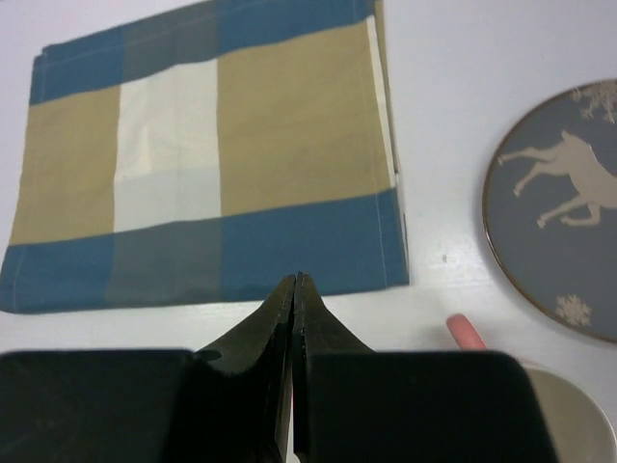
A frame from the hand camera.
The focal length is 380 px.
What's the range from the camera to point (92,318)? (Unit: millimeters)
About 421 mm
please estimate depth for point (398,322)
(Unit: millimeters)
About 335 mm
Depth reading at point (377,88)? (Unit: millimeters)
About 382 mm
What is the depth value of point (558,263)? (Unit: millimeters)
About 305 mm
